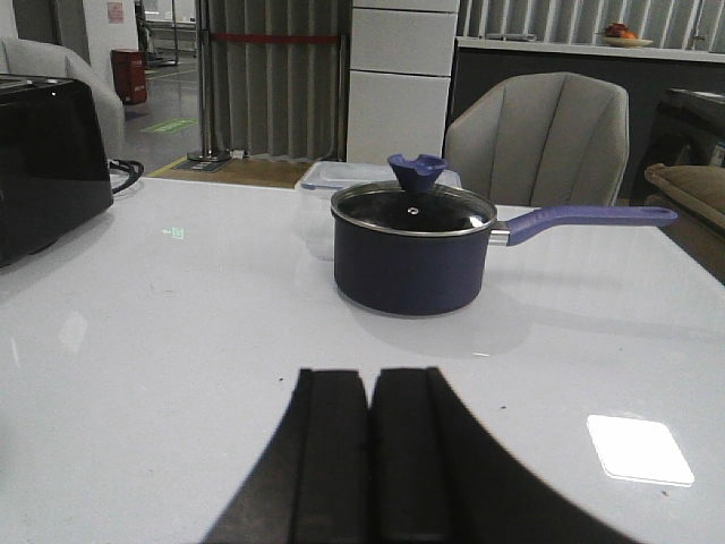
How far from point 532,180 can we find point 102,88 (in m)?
1.252

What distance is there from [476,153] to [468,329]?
110.4 centimetres

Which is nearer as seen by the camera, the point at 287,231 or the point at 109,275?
the point at 109,275

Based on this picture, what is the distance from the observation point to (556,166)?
149.5 cm

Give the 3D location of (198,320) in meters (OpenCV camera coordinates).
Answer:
(-0.149, 0.057, 0.522)

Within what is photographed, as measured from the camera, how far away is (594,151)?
1.397 metres

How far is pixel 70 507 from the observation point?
1.055 ft

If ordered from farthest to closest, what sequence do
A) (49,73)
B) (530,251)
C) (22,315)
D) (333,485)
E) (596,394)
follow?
(49,73), (530,251), (22,315), (596,394), (333,485)

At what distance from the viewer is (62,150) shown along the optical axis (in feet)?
2.086

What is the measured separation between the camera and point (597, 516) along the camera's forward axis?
33.8cm

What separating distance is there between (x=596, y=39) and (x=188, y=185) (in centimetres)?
341.3

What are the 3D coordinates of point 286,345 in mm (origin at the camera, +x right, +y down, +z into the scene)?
(-64, 76, 491)

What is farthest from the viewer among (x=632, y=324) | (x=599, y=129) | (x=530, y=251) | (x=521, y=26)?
(x=521, y=26)

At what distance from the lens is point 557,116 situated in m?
1.503

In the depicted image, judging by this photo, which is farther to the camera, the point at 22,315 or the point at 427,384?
the point at 22,315

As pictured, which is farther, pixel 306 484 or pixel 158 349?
pixel 158 349

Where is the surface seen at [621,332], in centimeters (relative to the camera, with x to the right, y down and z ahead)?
(25.6, 7.2, 54.7)

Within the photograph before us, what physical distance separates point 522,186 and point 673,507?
4.281 ft

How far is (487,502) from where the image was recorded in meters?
0.076

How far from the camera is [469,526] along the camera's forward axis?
2.87 inches

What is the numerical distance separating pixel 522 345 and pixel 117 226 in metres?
0.530

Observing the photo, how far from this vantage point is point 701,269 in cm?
71.1

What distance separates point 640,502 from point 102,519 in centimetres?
32.0
